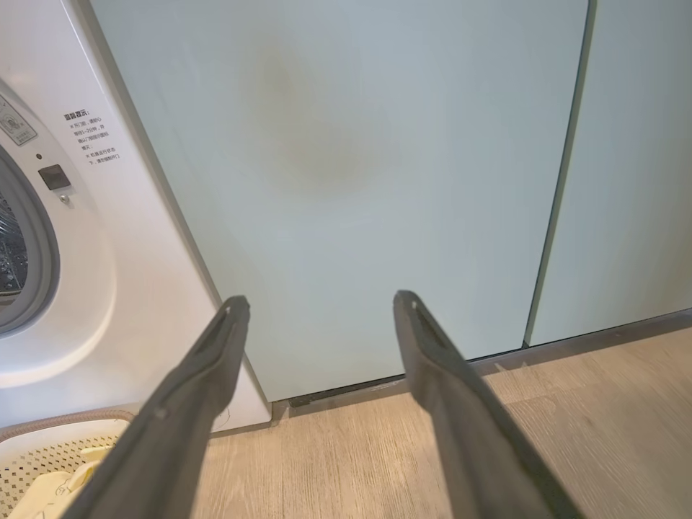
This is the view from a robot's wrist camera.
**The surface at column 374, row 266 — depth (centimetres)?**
43.2

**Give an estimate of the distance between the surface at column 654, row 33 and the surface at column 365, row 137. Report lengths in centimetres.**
29.7

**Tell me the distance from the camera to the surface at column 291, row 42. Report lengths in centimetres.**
28.4

